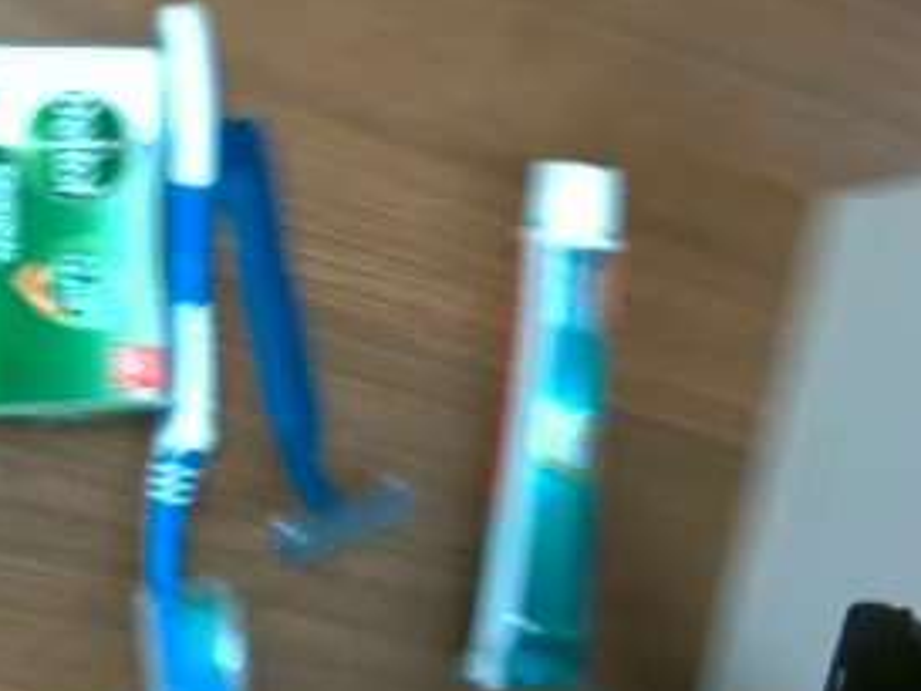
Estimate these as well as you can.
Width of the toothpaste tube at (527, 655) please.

0.025 metres.

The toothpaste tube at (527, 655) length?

0.144 metres.

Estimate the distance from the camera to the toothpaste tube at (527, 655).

0.295 metres.

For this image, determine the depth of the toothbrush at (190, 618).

0.275 metres.

